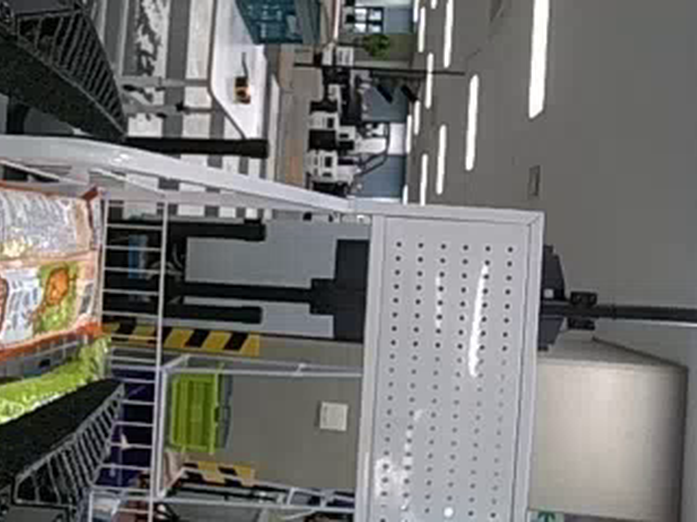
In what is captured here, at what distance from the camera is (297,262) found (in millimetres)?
2250

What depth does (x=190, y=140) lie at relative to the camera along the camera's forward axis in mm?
1696

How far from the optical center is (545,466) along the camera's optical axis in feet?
7.20

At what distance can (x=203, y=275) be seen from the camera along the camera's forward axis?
2252 millimetres

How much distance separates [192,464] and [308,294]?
1.33m

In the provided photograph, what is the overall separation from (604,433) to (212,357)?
5.910ft

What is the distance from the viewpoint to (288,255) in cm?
225.4

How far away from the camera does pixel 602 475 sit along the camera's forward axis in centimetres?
218.2

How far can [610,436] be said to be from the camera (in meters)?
2.18

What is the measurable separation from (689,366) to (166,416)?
89.65 inches

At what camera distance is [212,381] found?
1.91 m

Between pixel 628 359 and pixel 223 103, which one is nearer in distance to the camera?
pixel 223 103

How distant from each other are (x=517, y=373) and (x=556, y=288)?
3.394ft

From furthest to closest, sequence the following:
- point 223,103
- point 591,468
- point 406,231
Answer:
point 591,468
point 223,103
point 406,231

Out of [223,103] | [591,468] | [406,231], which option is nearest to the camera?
[406,231]

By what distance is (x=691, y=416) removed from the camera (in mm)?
2144

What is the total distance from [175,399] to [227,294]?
719 mm

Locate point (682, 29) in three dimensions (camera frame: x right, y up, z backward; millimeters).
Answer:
(1692, 1182, -2515)

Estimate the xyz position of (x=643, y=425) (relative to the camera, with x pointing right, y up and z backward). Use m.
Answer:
(1.299, -0.728, -2.181)

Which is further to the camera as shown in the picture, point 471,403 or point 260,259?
point 260,259

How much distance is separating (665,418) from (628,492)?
36.7cm

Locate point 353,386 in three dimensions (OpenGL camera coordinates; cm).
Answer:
(2.0, -58.4, -221.2)
